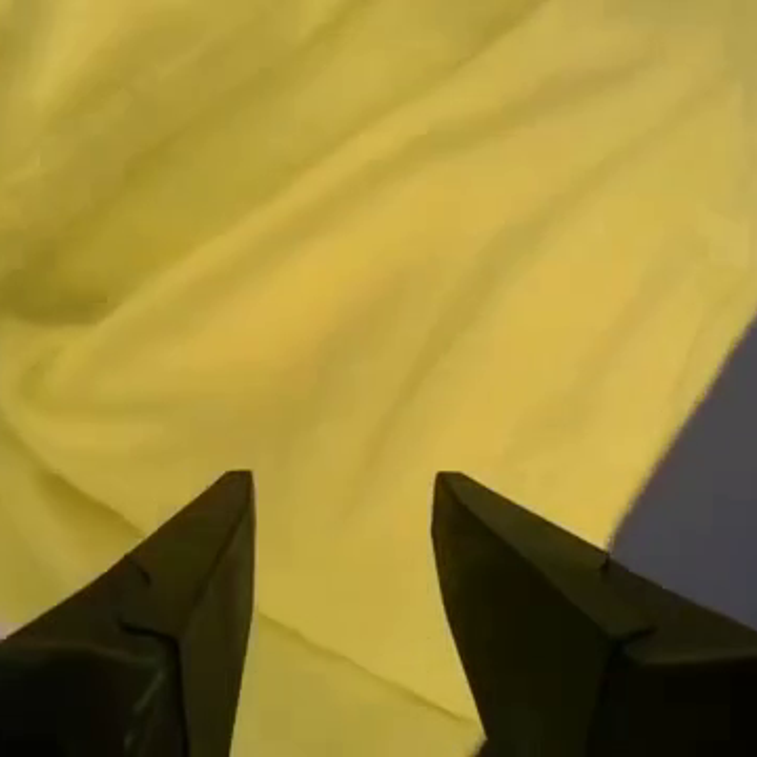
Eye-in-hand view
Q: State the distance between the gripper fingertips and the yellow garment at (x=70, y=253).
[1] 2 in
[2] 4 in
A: [2] 4 in
